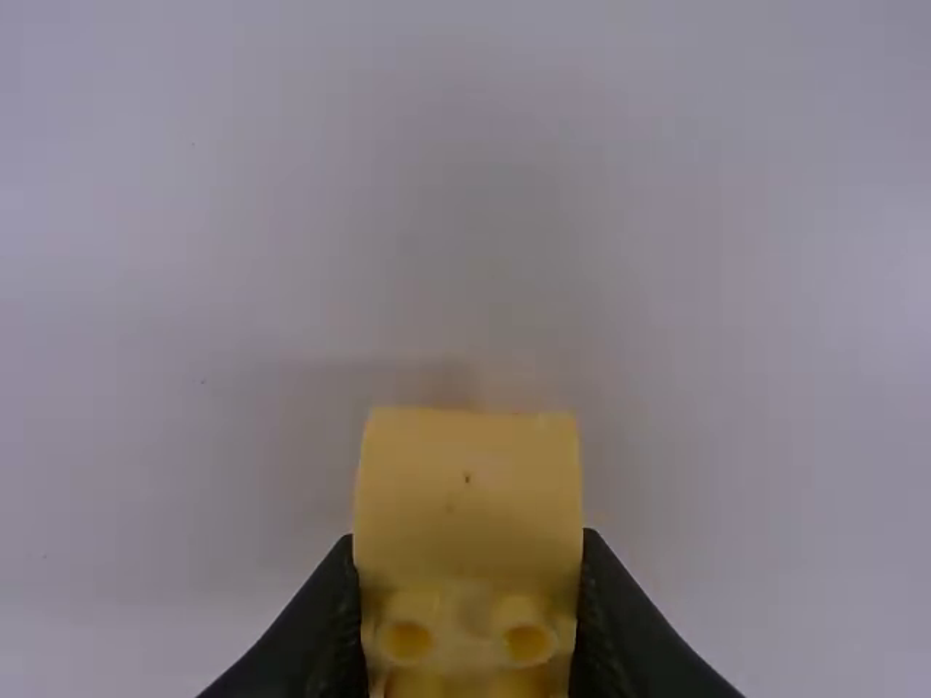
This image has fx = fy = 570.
Estimate the straight-line distance from the gripper tips to the small yellow block at <467, 495>. I need it in cm. No need to be exact. Say it as you would aloud.
Answer:
Two centimetres
